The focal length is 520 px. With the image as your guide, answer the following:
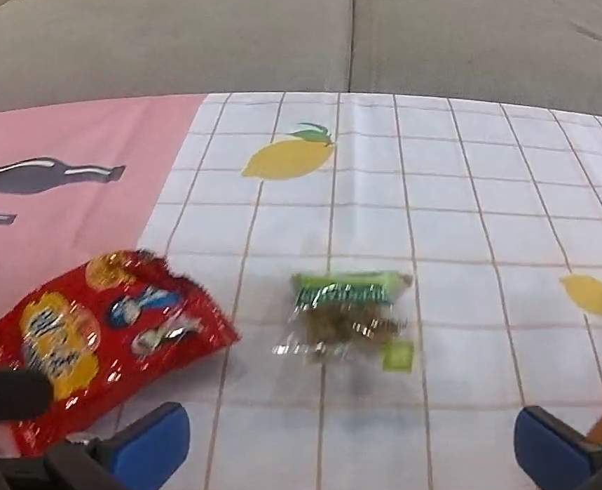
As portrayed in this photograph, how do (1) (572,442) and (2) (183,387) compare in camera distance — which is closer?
(1) (572,442)

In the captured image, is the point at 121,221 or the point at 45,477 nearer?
the point at 45,477

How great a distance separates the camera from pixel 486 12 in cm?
60.3

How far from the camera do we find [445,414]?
0.232m

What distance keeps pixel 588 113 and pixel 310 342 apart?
0.400m

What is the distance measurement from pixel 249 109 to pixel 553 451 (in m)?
0.392

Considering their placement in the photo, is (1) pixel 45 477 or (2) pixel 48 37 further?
(2) pixel 48 37

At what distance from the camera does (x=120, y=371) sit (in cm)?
23.0

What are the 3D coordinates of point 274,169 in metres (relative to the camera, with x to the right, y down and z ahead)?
(-0.020, -0.054, 0.376)

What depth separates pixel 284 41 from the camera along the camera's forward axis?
557mm

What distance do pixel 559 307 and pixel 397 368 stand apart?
0.119m

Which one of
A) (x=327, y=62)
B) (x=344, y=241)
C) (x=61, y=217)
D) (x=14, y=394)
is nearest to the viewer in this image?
(x=14, y=394)

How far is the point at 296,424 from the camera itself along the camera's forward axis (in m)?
0.233

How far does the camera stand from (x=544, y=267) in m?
0.298

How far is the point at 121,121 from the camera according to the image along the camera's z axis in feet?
1.448

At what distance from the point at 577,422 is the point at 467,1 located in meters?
0.594

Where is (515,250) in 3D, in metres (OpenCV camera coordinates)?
(0.133, 0.002, 0.310)

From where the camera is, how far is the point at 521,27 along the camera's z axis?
569mm

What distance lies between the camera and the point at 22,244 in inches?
13.04

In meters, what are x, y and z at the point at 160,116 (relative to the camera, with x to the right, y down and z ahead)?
(-0.123, -0.112, 0.441)

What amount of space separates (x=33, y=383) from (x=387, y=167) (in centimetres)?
28.7

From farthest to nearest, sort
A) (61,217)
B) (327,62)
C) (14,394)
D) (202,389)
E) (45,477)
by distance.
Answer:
(327,62) > (61,217) > (202,389) > (14,394) > (45,477)

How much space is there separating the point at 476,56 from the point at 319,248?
1.105ft
